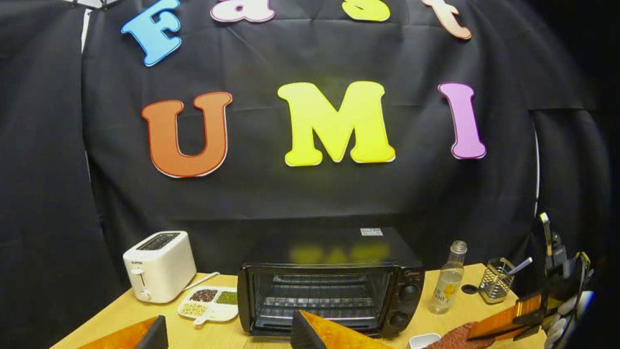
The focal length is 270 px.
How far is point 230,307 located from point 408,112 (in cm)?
78.2

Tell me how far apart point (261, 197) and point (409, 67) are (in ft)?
2.239

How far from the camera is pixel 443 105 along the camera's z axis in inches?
29.99

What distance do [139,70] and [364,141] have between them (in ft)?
2.514

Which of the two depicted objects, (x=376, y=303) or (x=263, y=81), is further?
(x=263, y=81)

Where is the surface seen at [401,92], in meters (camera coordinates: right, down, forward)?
(0.303, -0.292, 0.764)

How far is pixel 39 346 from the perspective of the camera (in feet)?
0.943

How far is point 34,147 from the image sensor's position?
43.3 cm

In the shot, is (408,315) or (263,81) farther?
(263,81)

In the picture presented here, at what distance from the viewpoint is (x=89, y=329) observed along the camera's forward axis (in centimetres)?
31.7

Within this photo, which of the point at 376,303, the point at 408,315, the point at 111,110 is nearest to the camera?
the point at 408,315

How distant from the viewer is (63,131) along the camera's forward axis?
0.534 metres

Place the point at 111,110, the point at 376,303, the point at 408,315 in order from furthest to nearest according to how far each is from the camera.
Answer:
the point at 111,110 > the point at 376,303 > the point at 408,315

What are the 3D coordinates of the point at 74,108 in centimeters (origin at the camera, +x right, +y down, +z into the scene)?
(-72.2, -28.7, 57.2)

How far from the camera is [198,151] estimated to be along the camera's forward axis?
72.6 cm

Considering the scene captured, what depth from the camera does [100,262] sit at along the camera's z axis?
2.021ft

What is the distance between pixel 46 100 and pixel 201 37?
0.554 m

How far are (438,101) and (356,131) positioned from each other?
1.075 feet

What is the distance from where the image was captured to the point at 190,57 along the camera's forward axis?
2.335 feet

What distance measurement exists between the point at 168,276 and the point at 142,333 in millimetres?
518

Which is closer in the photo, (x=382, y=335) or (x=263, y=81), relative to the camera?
(x=382, y=335)

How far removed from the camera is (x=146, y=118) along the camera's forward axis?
69.5 cm

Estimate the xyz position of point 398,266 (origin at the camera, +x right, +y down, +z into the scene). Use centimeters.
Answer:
(15.2, 15.8, 39.0)
